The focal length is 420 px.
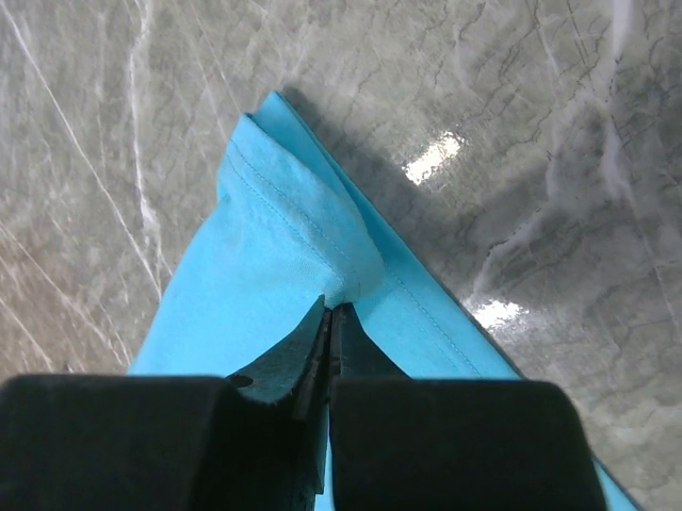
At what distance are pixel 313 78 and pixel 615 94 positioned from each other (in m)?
0.10

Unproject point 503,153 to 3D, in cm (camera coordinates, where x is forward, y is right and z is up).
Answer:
(12.9, 4.8, 3.1)

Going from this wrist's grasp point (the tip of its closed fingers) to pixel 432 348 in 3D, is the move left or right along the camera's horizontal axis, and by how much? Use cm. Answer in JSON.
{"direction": "right", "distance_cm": 3.8}

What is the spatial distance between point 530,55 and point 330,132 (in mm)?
71

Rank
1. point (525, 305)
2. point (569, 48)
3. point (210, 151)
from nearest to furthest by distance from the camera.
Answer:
point (569, 48) < point (525, 305) < point (210, 151)

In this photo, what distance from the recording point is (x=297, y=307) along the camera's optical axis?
0.17m

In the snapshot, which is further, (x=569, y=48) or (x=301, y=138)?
(x=301, y=138)

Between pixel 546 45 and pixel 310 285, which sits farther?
pixel 310 285

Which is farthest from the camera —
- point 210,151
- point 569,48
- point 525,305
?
point 210,151

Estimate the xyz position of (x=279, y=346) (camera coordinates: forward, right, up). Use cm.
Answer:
(9.7, -1.6, -2.2)

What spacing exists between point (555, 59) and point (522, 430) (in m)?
0.12

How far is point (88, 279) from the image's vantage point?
29.1cm

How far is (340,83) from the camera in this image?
0.15m

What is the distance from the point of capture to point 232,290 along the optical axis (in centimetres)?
19.0

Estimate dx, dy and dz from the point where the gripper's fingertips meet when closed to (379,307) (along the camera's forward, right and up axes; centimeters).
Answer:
(1.9, 1.8, -0.3)

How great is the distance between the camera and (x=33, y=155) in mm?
268

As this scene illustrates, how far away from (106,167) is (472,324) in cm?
21.3

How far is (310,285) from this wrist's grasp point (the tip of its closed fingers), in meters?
0.02

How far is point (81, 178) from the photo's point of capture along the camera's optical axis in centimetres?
25.0

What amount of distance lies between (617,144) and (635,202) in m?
0.02

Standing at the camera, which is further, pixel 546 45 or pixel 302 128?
pixel 302 128

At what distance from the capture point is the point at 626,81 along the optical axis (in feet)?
0.35

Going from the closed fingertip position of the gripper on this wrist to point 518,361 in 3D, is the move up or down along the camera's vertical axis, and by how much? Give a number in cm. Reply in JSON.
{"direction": "down", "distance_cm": 2.1}

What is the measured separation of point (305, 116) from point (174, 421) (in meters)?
0.14

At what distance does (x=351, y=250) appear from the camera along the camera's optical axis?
0.15 metres

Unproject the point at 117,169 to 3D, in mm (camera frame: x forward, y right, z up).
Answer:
(230, -128, 46)

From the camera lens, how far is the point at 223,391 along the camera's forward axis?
3.4cm
